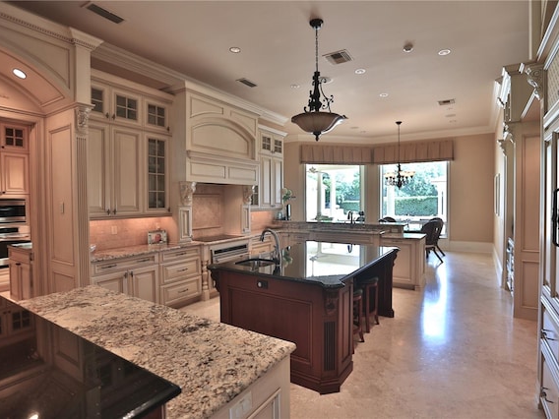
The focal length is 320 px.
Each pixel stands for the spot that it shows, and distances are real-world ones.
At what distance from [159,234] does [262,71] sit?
8.96 ft

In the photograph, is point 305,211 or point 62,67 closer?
point 62,67

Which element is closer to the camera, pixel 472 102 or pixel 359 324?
pixel 359 324

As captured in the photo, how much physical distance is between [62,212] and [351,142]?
7817 millimetres

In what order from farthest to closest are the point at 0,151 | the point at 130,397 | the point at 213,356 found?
the point at 0,151
the point at 213,356
the point at 130,397

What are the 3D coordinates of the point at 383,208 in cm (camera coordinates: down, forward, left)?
(-5, 971, -321)

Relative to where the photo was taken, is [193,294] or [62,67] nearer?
[62,67]

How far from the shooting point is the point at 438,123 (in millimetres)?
7807

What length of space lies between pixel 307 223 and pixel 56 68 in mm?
4261

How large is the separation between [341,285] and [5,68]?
3.58m

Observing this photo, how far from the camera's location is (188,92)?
4394 millimetres

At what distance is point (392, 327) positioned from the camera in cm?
364

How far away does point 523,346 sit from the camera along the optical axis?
10.1ft

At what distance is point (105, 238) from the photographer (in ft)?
13.6

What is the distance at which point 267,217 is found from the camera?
6.61 m

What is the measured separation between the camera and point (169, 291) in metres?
4.21

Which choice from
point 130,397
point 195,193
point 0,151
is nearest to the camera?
point 130,397

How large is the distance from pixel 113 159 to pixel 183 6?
1916 mm

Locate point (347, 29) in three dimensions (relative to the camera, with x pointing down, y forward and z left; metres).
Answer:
(-1.93, 3.37, -0.73)

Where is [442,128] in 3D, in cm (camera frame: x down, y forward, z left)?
(-218, 841, -438)

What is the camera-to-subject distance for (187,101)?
4.37 m

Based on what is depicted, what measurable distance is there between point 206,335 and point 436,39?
13.1 ft

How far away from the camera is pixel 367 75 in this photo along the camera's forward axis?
15.3 feet
